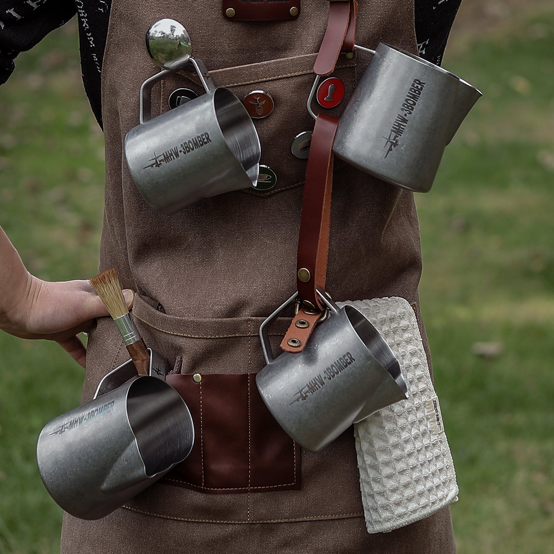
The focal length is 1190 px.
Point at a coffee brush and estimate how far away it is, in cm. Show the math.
Location: (122, 318)
Edge pixels: (101, 274), (146, 374)
Span in the image = sqrt((146 - 101)^2 + (374 - 274)^2) = 110 px
Real span ≈ 10.0 cm
Depth = focal length * real span / span in the image = 1190 * 10.0 / 110 = 108.2 cm
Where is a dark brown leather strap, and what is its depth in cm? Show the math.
Location: (314, 231)
Edge pixels: (299, 351), (327, 115)
Span in the image = sqrt((327 - 299)^2 + (351 - 115)^2) = 238 px
Real span ≈ 20.1 cm
Depth = focal length * real span / span in the image = 1190 * 20.1 / 238 = 100.5 cm
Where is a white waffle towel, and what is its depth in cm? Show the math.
Location: (403, 432)
Edge pixels: (396, 297), (407, 523)
Span in the image = sqrt((407 - 396)^2 + (523 - 297)^2) = 226 px
Real span ≈ 20.1 cm
Depth = focal length * real span / span in the image = 1190 * 20.1 / 226 = 105.8 cm
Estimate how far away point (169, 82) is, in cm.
103.2
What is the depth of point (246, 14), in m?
1.016
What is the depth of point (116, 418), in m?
1.000
